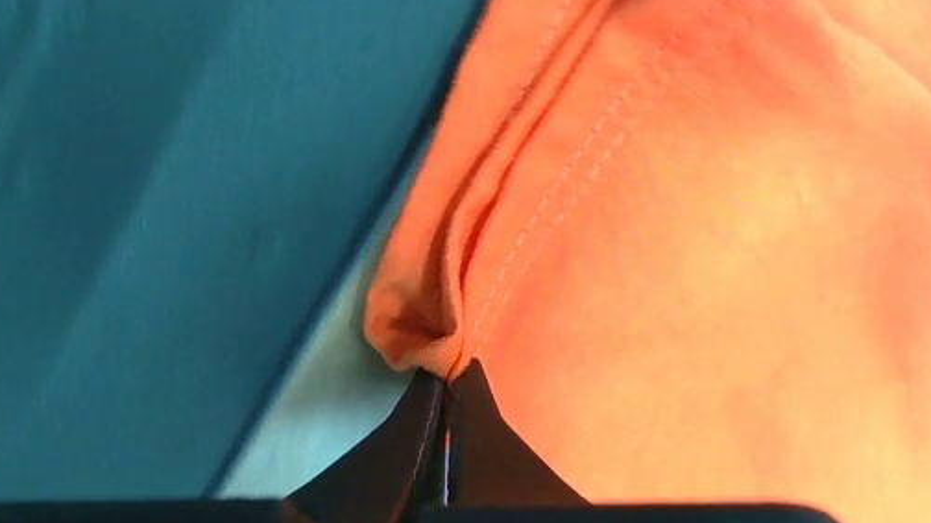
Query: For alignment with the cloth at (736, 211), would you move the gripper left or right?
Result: Right.
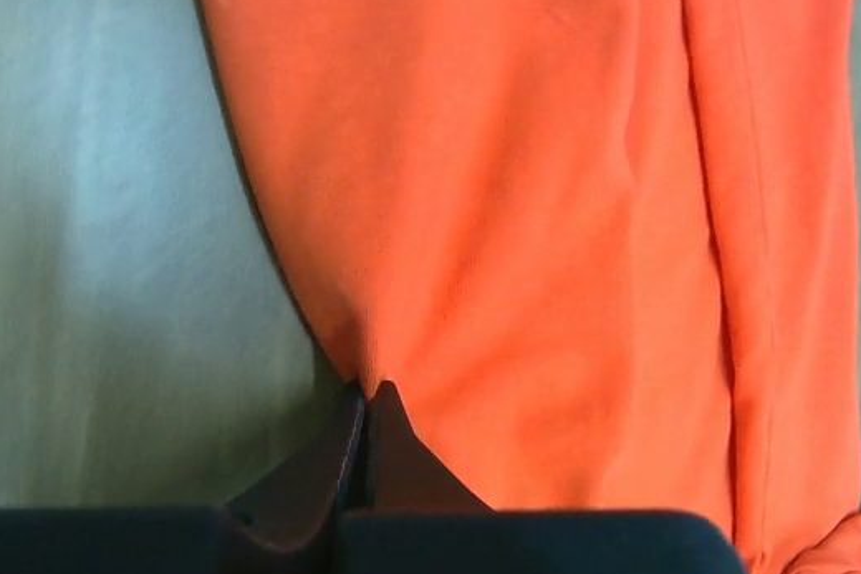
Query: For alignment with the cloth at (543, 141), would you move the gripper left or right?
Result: Right.
